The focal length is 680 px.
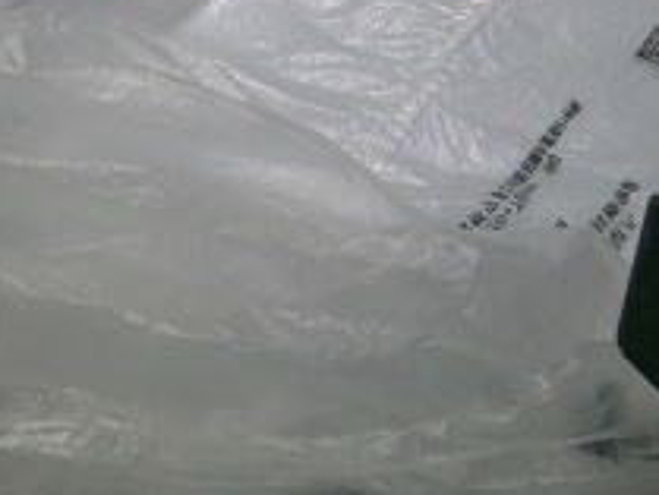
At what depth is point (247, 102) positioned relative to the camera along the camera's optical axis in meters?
0.156

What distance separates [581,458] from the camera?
0.111 meters

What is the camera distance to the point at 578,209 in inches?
6.11

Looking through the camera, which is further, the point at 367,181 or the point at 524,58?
the point at 524,58

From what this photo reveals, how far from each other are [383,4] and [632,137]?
70mm

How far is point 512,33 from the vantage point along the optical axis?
0.595ft

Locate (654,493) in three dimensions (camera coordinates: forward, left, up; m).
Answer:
(0.107, -0.047, -0.036)

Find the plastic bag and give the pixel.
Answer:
(279, 219)

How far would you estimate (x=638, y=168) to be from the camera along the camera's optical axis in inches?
6.45

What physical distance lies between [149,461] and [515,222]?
89mm

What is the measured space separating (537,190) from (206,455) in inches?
3.61

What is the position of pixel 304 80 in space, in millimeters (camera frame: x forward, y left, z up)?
(165, 6, 41)

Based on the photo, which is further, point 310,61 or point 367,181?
point 310,61

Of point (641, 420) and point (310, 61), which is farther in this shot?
point (310, 61)

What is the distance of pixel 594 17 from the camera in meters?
0.187

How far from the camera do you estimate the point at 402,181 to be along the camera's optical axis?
6.01 inches

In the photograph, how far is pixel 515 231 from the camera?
14.9cm

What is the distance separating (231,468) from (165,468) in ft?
0.037
